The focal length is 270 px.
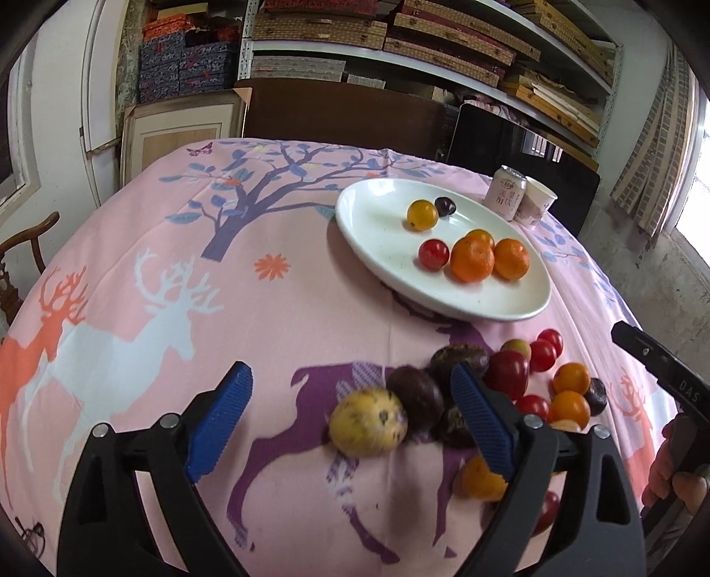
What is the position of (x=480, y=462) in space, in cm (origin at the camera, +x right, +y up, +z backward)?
(7.1, -9.3, -11.6)

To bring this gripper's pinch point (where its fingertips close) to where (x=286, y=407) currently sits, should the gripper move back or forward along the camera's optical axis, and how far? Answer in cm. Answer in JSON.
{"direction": "forward", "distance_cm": 2.0}

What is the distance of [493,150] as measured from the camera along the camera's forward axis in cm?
95.0

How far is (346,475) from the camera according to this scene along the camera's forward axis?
12.7 cm

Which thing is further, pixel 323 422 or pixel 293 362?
pixel 293 362

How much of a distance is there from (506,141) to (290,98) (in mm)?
935

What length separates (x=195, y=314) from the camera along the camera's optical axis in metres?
0.184

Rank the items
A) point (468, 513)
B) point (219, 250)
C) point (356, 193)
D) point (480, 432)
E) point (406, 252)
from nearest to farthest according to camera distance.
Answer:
1. point (480, 432)
2. point (468, 513)
3. point (219, 250)
4. point (406, 252)
5. point (356, 193)

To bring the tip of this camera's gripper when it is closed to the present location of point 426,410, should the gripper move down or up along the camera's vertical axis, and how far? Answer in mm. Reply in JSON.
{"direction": "down", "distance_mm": 29}

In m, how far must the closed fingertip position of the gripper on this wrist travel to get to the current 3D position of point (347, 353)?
0.056

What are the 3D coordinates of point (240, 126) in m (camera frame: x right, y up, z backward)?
(-0.442, 0.667, -0.887)

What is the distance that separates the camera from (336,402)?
0.160 meters

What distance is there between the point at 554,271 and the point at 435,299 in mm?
286

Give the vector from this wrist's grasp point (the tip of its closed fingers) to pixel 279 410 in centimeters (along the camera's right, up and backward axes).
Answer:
(-4.2, -3.5, -1.8)

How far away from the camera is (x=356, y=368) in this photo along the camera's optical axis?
17.9 cm

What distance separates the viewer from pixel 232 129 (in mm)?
888

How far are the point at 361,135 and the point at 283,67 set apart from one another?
0.470 meters

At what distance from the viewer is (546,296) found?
0.735ft

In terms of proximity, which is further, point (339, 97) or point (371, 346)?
point (339, 97)

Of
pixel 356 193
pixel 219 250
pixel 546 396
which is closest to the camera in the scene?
pixel 546 396

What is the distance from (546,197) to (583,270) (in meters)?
0.145

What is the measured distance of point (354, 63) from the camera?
2.918 feet

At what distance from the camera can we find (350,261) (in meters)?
0.255

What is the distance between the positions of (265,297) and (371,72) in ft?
4.043

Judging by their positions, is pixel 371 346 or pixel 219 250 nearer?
pixel 371 346

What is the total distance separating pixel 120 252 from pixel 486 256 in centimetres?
36.1

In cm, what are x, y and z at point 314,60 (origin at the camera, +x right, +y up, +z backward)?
(-14.8, 96.3, -81.9)
